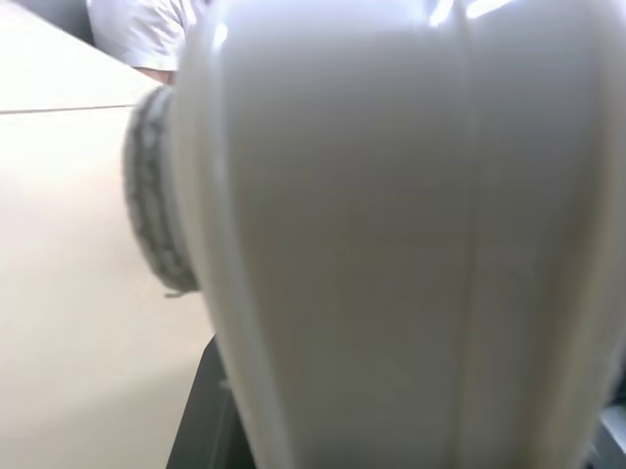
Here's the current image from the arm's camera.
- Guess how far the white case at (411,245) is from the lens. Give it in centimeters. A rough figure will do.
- 5 centimeters
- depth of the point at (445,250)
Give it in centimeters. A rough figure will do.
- 5 centimeters
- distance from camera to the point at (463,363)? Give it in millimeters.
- 50 millimeters
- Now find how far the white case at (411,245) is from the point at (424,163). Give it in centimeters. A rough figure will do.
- 1 centimeter
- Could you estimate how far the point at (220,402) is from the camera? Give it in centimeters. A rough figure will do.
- 6 centimeters
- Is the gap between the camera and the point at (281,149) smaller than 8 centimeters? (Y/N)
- Y
